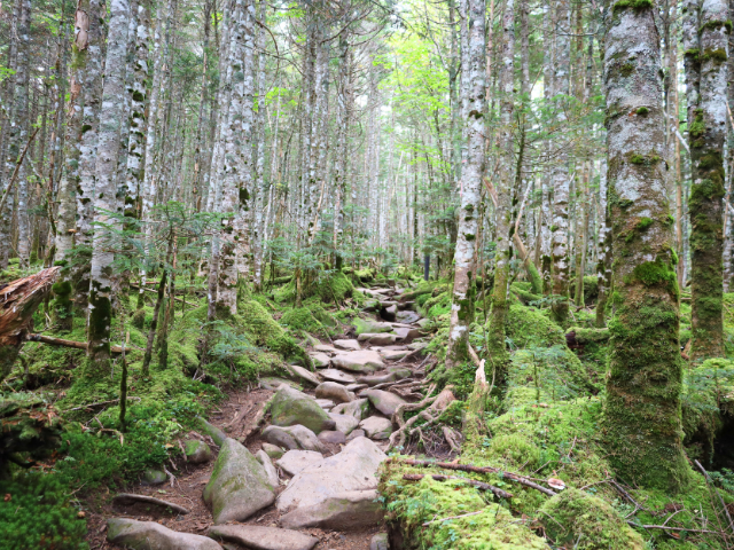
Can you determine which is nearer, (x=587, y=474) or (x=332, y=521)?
(x=587, y=474)

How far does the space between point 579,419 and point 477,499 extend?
156 cm

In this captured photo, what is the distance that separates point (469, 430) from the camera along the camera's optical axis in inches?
174

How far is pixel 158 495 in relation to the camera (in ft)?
13.5

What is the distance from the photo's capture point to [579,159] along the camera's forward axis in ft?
27.9

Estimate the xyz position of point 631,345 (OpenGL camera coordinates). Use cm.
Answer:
(213, -57, -311)

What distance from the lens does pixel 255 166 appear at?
697 inches

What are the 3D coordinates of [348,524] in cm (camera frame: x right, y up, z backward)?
(-18, -239, -376)

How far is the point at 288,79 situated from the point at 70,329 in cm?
2084

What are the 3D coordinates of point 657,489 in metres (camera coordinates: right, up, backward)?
(2.17, -1.61, -2.87)

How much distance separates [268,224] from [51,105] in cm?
1096

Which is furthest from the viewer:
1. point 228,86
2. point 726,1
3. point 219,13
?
point 219,13

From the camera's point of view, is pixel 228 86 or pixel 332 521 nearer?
pixel 332 521

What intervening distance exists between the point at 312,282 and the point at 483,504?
37.0 ft

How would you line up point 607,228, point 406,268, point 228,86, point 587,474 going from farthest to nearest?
point 406,268, point 228,86, point 607,228, point 587,474

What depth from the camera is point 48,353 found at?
18.9 ft

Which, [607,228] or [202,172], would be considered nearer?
[607,228]

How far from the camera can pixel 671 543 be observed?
2.43m

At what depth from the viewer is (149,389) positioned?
544cm

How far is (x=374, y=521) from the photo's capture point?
380 cm

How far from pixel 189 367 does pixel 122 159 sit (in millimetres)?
6462

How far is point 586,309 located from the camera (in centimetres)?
1149

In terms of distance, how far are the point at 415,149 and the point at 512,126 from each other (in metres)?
13.9
